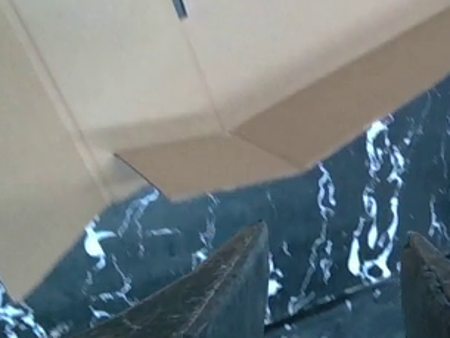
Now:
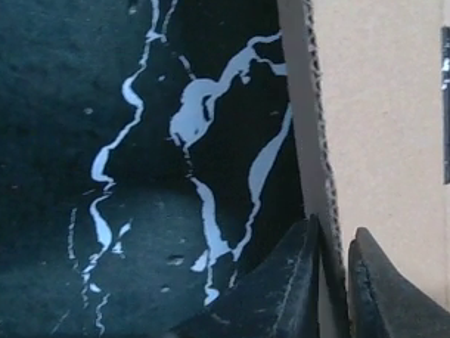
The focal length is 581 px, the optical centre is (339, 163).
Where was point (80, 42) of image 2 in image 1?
out of view
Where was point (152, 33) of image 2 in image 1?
out of view
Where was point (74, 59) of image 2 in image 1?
out of view
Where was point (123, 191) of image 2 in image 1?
out of view
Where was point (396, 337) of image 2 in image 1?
on the gripper
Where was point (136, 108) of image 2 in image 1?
out of view
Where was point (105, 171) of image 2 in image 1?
out of view
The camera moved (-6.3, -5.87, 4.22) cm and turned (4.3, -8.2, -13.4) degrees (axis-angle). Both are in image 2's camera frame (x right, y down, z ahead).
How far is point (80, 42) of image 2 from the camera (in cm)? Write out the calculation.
Same point in image 1: out of view, so can't triangulate
Depth by eye ≈ 14.6 cm
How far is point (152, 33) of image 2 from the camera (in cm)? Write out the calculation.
Same point in image 1: out of view, so can't triangulate
Depth by eye ≈ 15.3 cm
